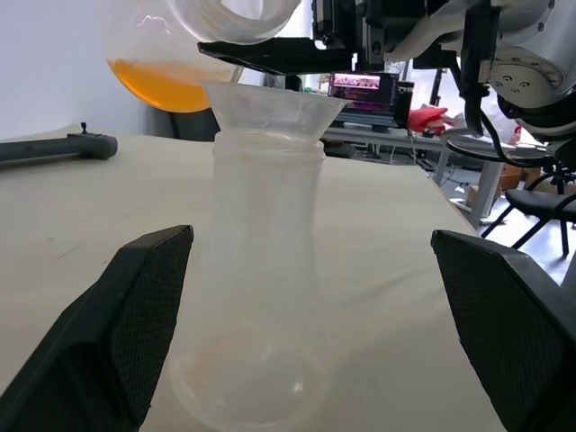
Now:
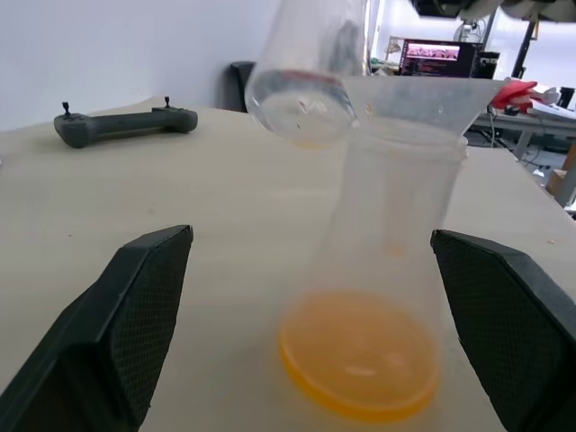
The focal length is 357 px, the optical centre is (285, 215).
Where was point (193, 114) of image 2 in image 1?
[112, 140]
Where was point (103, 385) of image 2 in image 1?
on the gripper
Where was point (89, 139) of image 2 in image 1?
out of view
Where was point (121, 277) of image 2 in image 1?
on the gripper
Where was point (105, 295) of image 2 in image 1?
on the gripper
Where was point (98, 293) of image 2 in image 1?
on the gripper
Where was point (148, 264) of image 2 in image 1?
on the gripper
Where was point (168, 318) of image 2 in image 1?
on the gripper
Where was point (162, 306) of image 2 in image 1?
on the gripper
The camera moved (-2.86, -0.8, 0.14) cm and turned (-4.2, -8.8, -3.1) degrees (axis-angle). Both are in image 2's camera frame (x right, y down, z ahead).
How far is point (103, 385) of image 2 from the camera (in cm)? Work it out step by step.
Same point in image 1: it moves with the camera, so can't triangulate
Depth ≈ 5.8 cm
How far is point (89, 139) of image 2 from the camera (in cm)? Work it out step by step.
Same point in image 1: out of view, so can't triangulate
Depth ≈ 52.1 cm
